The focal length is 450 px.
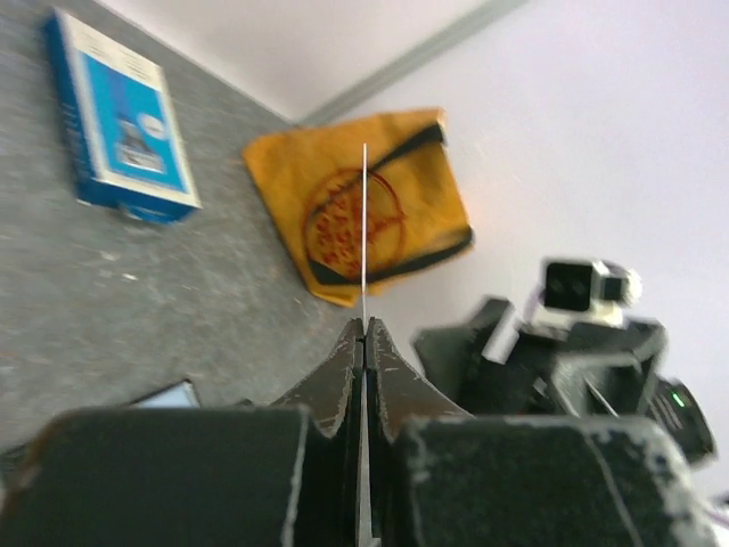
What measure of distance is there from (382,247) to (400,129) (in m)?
0.17

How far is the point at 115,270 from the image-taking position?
1.275 feet

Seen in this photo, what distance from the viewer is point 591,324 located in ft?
1.01

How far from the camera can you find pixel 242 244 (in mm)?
575

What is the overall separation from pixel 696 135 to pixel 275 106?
0.72 m

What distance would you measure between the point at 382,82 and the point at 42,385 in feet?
2.58

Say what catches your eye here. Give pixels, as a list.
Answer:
- card (365, 227)

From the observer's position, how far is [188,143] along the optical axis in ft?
1.84

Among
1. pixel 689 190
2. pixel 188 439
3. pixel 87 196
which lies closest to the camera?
pixel 188 439

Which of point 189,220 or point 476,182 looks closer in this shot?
point 189,220

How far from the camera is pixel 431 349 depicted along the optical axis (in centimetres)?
27.7

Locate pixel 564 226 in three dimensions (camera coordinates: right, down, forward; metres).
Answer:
(0.329, -0.083, 0.758)

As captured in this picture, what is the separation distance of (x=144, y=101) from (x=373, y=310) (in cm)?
53.8

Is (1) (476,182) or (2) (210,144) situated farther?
(1) (476,182)

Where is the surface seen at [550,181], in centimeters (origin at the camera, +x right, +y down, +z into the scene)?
(31.0, -16.1, 76.9)

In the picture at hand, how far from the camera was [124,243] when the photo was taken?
0.41 meters

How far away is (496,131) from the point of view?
0.81 meters

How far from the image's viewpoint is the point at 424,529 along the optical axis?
3.0 cm
